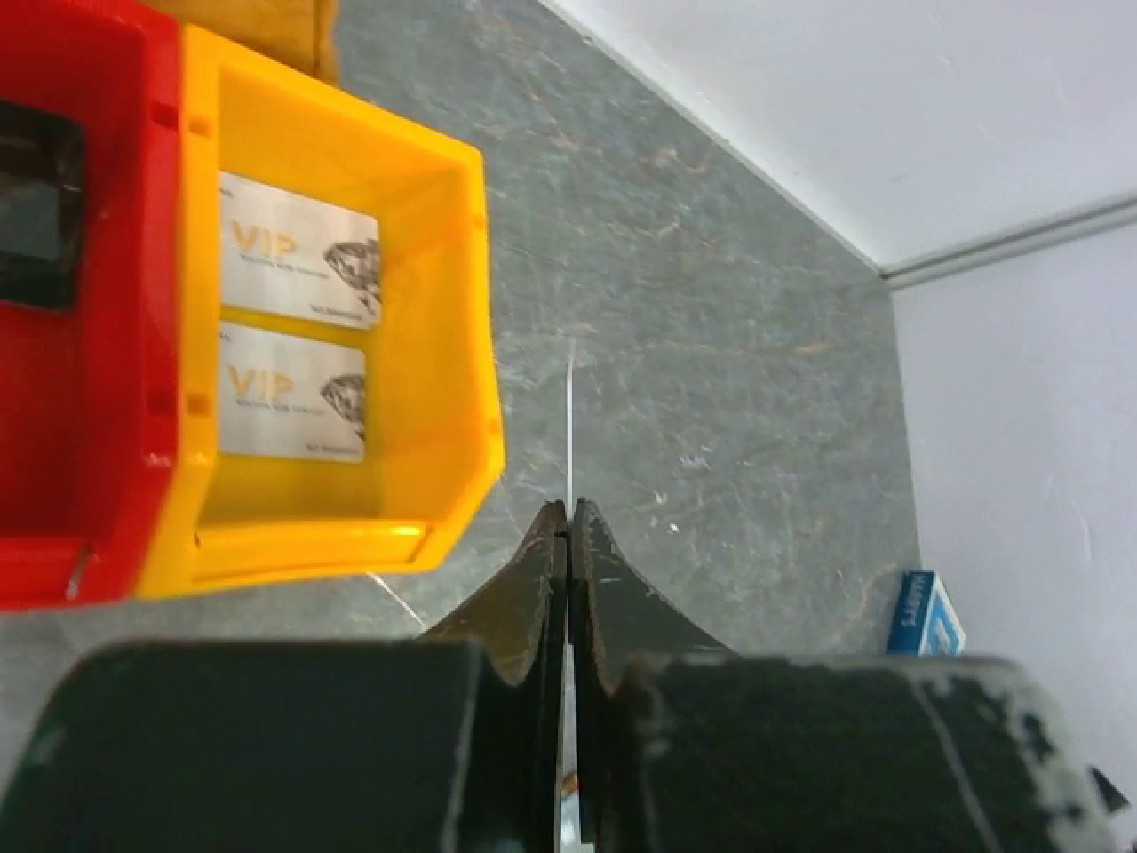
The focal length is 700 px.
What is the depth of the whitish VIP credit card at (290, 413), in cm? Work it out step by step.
Actual size ≈ 5.2 cm
Endpoints: (288, 458), (295, 339)
Apparent size = √((295 − 288)² + (458 − 339)²) = 119 px
Depth = focal length × actual size / apparent size = 700 × 5.2 / 119 = 30.6 cm
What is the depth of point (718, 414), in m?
0.555
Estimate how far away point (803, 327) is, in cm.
69.6
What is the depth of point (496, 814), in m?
0.046
